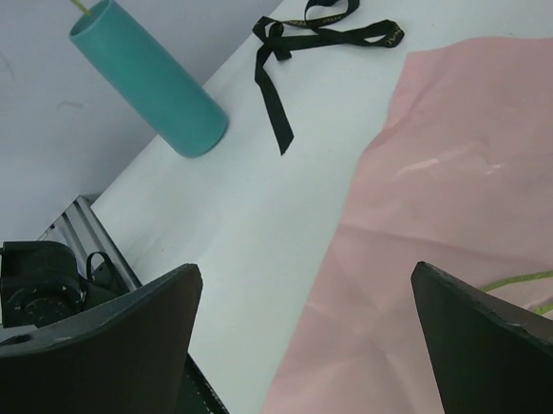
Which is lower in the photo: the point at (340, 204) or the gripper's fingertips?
The gripper's fingertips
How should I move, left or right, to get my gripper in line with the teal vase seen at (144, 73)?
Left
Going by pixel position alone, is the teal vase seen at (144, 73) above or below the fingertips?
Above
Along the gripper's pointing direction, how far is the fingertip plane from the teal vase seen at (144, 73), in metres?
0.367 metres
